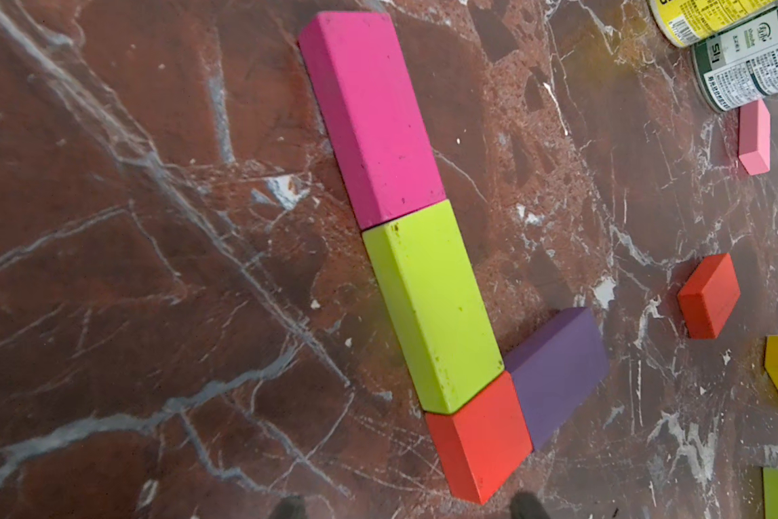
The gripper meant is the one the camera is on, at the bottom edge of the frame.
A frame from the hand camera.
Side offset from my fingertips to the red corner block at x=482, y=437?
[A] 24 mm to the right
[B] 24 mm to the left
[A] 24 mm to the right
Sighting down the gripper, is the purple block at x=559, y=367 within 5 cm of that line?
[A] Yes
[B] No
[B] No
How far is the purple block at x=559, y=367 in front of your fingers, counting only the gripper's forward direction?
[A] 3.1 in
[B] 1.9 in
[A] 3.1 in
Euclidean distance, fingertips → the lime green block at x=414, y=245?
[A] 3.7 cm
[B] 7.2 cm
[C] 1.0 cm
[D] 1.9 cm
[B] 7.2 cm
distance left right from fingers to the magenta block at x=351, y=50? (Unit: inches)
0.7 in to the left
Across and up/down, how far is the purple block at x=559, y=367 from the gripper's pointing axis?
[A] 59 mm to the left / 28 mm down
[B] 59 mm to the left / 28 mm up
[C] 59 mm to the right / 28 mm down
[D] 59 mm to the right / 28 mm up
[C] 59 mm to the right / 28 mm down
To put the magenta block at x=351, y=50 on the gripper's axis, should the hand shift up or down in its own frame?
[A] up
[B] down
[A] up
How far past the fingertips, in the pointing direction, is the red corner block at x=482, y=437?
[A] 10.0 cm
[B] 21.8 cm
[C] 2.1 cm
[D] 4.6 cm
[D] 4.6 cm
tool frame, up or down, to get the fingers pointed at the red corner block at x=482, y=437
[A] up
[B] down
[B] down
